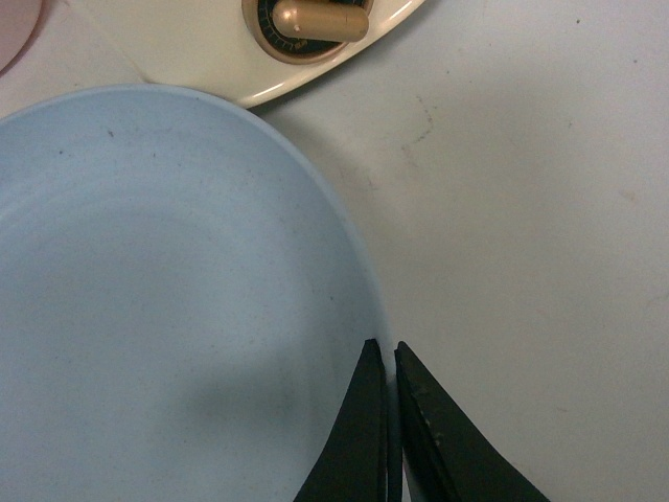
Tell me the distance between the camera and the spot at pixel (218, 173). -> About 14.0 centimeters
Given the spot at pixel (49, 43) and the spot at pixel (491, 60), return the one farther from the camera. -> The spot at pixel (49, 43)
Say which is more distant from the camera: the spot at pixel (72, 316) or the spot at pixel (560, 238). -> The spot at pixel (72, 316)
